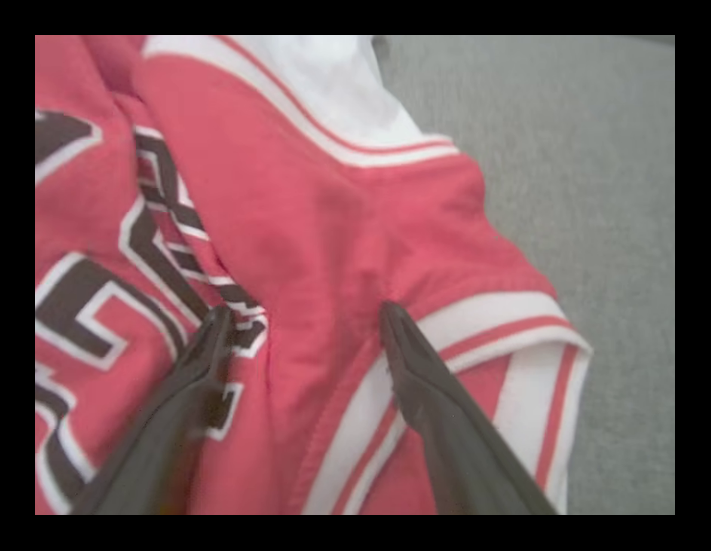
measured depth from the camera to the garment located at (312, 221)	0.101m
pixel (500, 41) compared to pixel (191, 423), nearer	Pixel (191, 423)
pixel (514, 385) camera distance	0.104m
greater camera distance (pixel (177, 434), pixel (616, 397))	Pixel (616, 397)
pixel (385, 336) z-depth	0.100m
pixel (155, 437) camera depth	0.061m
